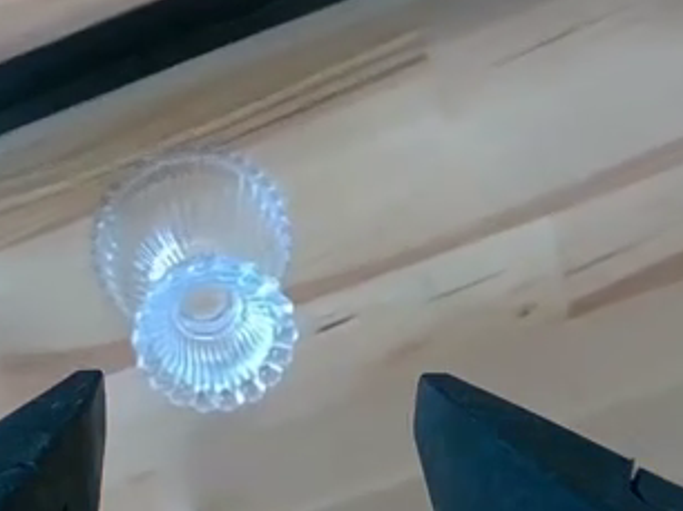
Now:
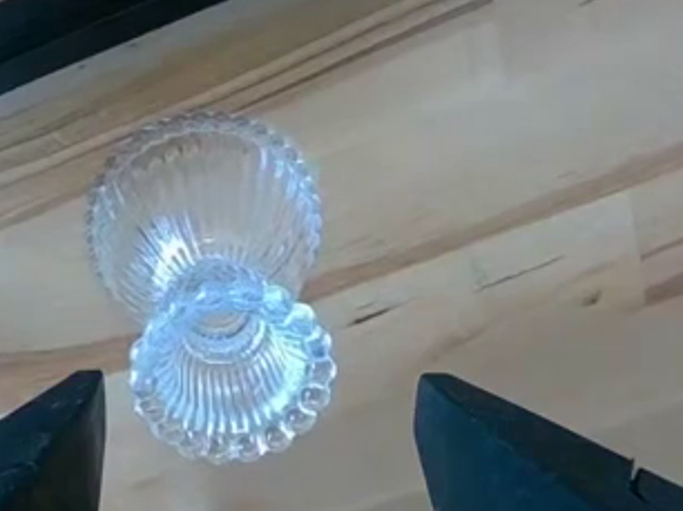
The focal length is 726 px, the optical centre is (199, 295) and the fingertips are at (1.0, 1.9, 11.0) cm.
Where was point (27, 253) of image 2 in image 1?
[40, 265]
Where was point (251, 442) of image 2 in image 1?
[230, 394]
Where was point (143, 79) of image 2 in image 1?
[143, 116]
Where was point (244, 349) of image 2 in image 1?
[225, 328]
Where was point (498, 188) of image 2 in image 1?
[440, 213]
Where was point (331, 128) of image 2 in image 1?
[297, 163]
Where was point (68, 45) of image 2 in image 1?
[81, 87]
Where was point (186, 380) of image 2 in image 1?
[177, 349]
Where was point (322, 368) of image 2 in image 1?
[287, 332]
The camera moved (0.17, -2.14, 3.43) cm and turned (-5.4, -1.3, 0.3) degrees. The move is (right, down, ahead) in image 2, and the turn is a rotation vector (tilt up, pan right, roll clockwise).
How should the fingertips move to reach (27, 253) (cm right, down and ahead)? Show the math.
In image 1: (40, 265)
Lens distortion: small
Corrected for the turn = (40, 265) rotated by (5.4, 1.3, -0.3) degrees = (56, 197)
Parallax in y = 197 − 253 = -56 px
Pixels from centre = 197 − 295 = -98 px
Depth = (focal length × move down − pixels from centre × move ahead) / parallax = (726 × (-2.14) − (-98) × 3.43) / (-56) = (-1553.64 − (-336.14)) / (-56) = -1217.5 / (-56) = 21.7 cm
Right of the camera = (x − centre x) × depth / focal length = (27 − 199) × 21.7 / 726 = -5.1 cm
Down from the camera = (y − centre y) × depth / focal length = (253 − 295) × 21.7 / 726 = -1.3 cm
From the fingertips = (right, down, depth) − fingertips = (-5.1, -1.3, 21.7) − (1.0, 1.9, 11.0) = (-6.1, -3.2, 10.7) cm
Between the fingers? no
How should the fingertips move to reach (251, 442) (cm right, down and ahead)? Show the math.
In image 1: (230, 394)
Lens distortion: small
Corrected for the turn = (230, 394) rotated by (5.4, 1.3, -0.3) degrees = (247, 325)
Parallax in y = 325 − 442 = -117 px
Pixels from centre = 325 − 295 = 30 px
Depth = (focal length × move down − pixels from centre × move ahead) / parallax = (726 × (-2.14) − 30 × 3.43) / (-117) = (-1553.64 − 102.9) / (-117) = -1656.54 / (-117) = 14.2 cm
Right of the camera = (x − centre x) × depth / focal length = (251 − 199) × 14.2 / 726 = 1.0 cm
Down from the camera = (y − centre y) × depth / focal length = (442 − 295) × 14.2 / 726 = 2.9 cm
From the fingertips = (right, down, depth) − fingertips = (1.0, 2.9, 14.2) − (1.0, 1.9, 11.0) = (0.0, 1.0, 3.2) cm
Between the fingers? no
